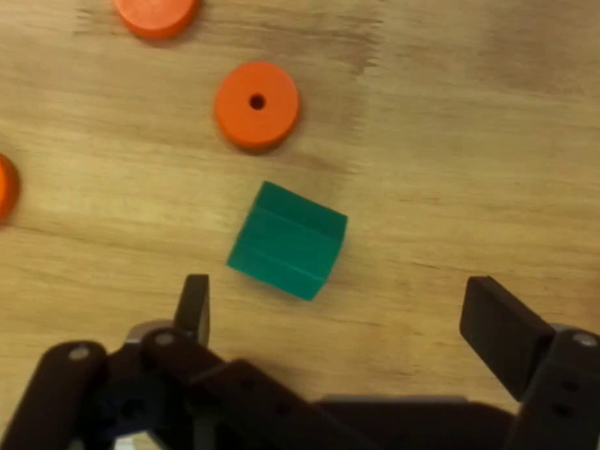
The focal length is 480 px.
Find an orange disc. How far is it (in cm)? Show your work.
Position in the image: (257, 98)
Edges: (226, 136), (287, 75)
Span in the image = √((287 - 226)² + (136 - 75)²) = 86 px
Actual span ≈ 3.7 cm
Distance from the camera = focal length × actual span / span in the image = 480 × 3.7 / 86 = 20.7 cm
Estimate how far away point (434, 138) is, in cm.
21.5
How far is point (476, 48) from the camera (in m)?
0.21
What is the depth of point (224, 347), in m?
0.22
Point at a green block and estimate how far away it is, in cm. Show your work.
Position in the image: (288, 242)
Edges: (245, 222), (334, 261)
Span in the image = √((334 - 245)² + (261 - 222)²) = 97 px
Actual span ≈ 3.8 cm
Distance from the camera = focal length × actual span / span in the image = 480 × 3.8 / 97 = 18.8 cm
